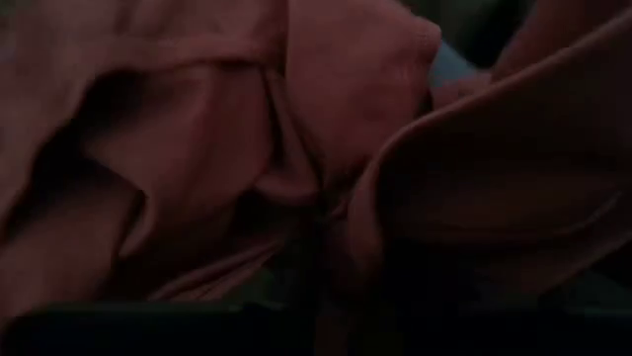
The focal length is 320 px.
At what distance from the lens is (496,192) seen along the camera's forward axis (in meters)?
0.096

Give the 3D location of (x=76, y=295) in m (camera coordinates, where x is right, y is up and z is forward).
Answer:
(-0.072, -0.034, 0.094)

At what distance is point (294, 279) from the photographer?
0.219ft

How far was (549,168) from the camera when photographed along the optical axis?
0.095 m

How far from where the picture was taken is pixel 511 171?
9.6 cm

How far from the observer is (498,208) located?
0.094 metres

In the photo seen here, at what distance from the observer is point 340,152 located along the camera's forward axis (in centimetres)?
10.3

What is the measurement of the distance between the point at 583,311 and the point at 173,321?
0.046m

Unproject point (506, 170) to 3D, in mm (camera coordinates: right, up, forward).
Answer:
(56, 3, 96)

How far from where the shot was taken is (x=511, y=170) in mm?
96

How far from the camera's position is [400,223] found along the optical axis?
0.321 ft

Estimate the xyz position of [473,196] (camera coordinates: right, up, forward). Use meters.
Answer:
(0.047, -0.005, 0.096)

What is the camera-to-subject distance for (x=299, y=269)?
0.234 feet
